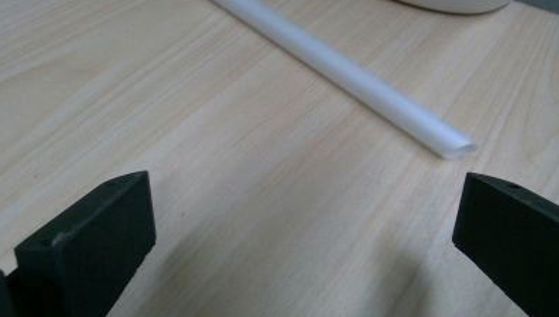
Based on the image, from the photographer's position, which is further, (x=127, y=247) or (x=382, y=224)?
(x=382, y=224)

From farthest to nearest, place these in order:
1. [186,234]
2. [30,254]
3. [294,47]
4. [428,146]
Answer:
[294,47], [428,146], [186,234], [30,254]

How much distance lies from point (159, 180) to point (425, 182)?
0.103 metres

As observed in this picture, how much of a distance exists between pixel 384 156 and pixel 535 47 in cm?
11.7

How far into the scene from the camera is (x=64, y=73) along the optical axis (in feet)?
0.449

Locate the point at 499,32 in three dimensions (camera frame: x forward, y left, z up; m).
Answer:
(0.171, -0.122, 0.070)

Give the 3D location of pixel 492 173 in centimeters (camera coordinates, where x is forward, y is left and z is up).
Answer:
(12.6, -8.7, -0.6)

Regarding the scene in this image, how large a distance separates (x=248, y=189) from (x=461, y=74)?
0.120 m

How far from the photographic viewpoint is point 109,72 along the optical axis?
0.455 feet

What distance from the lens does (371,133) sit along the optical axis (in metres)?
0.132

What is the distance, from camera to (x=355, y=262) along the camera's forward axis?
0.105 meters

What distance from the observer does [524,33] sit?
171mm

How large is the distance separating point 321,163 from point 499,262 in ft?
0.215

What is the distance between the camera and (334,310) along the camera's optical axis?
97mm

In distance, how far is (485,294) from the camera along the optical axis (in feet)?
0.335

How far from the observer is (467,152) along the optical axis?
4.99 inches

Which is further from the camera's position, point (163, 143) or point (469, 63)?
point (469, 63)

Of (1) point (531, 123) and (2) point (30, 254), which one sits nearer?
(2) point (30, 254)

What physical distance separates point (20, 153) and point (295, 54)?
4.82 inches

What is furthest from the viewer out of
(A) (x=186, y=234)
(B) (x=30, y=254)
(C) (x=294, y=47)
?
(C) (x=294, y=47)

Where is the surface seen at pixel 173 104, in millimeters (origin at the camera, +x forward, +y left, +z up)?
(132, 46, 23)

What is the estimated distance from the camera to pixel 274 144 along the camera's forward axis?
126 millimetres

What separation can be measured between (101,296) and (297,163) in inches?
3.11
